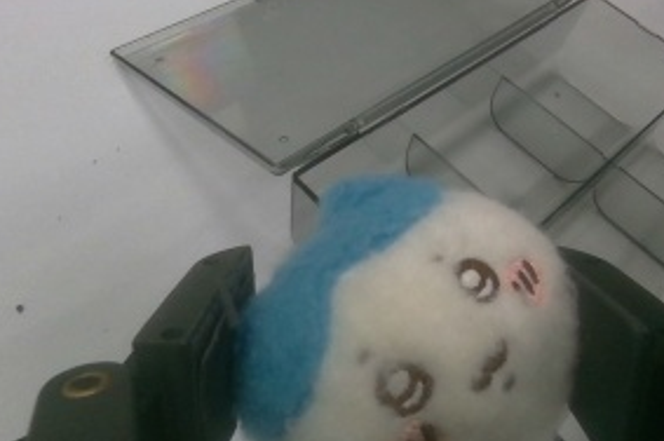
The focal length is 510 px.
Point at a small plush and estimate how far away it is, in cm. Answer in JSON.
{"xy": [407, 345], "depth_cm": 6.9}
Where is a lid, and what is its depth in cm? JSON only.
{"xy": [303, 62], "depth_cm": 24.4}
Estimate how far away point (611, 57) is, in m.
0.242
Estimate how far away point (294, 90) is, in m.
0.234
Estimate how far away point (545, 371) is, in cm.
7.6
